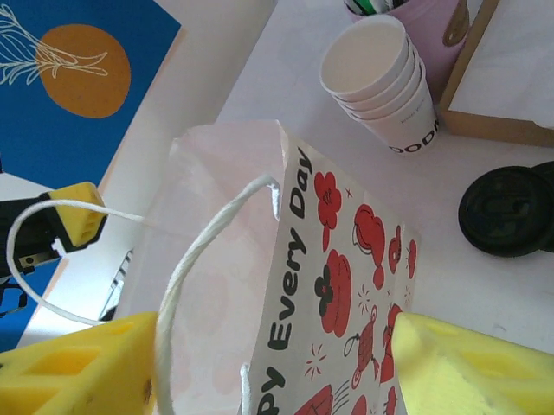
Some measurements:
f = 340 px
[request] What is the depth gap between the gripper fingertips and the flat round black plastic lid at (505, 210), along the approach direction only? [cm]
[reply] About 21.2 cm.
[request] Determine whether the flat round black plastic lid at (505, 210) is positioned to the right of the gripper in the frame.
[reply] yes
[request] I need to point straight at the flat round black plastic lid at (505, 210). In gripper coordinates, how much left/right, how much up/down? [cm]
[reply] 21.0 cm to the right and 7.1 cm down.
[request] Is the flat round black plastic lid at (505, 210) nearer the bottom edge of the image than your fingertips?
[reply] No.
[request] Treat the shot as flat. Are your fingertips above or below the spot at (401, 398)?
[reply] Above.
